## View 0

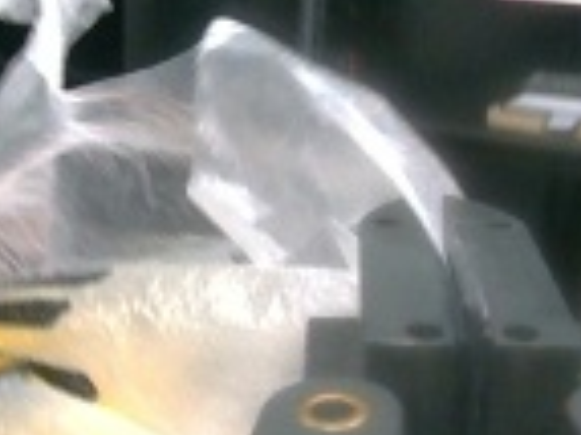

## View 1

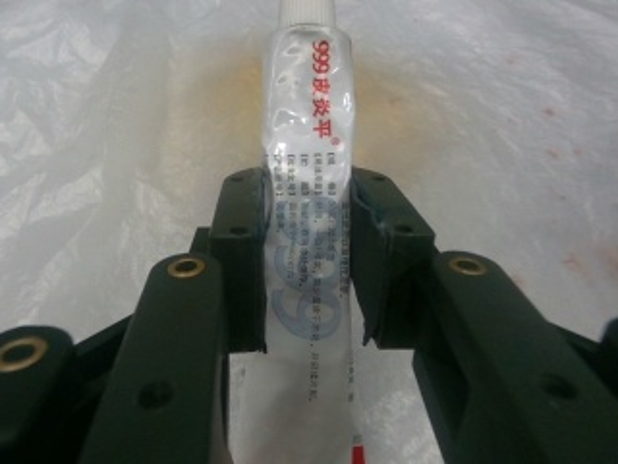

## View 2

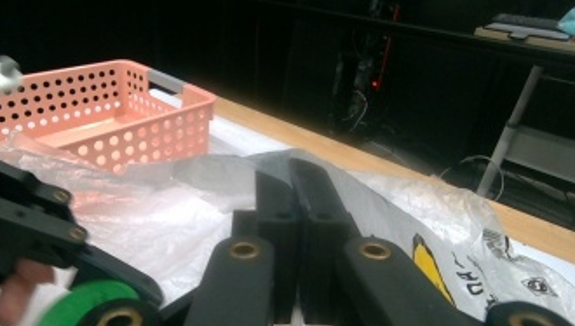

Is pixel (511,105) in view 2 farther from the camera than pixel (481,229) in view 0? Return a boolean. true
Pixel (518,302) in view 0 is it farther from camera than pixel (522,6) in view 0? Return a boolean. false
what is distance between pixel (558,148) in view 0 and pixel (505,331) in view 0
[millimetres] 1011
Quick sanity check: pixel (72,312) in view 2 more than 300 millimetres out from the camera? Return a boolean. false
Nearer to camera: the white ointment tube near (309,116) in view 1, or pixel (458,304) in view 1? pixel (458,304) in view 1
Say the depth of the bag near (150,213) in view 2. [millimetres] 317
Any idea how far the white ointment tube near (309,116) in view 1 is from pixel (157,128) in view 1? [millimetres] 96
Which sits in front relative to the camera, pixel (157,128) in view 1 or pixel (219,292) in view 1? pixel (219,292) in view 1
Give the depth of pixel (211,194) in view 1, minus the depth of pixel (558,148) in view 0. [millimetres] -889
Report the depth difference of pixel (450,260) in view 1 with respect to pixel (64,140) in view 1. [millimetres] -72
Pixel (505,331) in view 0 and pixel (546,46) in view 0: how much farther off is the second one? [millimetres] 1716
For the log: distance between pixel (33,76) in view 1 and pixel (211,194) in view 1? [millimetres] 97
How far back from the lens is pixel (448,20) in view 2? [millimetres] 1799
